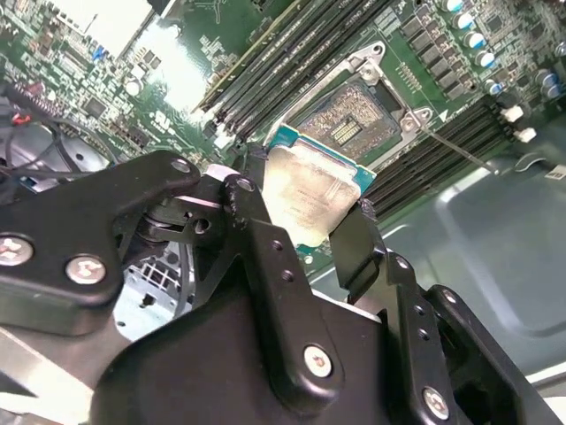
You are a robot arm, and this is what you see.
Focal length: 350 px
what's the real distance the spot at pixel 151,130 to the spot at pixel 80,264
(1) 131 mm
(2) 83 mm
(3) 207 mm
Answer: 3
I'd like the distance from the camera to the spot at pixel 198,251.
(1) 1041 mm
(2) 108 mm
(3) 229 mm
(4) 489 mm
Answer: 2
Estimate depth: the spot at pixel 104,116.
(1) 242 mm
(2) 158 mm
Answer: 1
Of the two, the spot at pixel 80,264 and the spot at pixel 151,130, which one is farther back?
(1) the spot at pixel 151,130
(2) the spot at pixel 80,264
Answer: 1
